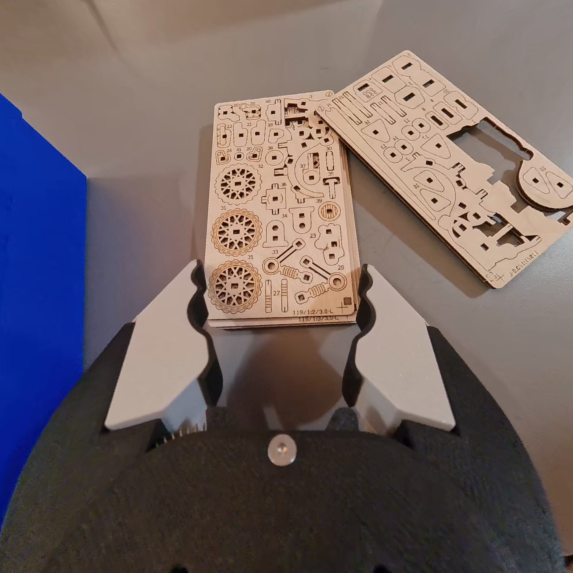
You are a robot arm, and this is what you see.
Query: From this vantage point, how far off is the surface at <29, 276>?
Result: Close to 5.1 inches.
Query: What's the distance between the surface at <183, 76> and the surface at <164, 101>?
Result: I'd say 1.2 inches.
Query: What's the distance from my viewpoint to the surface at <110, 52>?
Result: Roughly 9.1 inches.
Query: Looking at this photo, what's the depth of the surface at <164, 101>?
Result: The camera is 8.2 inches from the surface at <164, 101>.
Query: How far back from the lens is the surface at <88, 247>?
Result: 7.0 inches, roughly.
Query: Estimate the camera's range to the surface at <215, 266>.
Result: Depth: 6.0 inches.
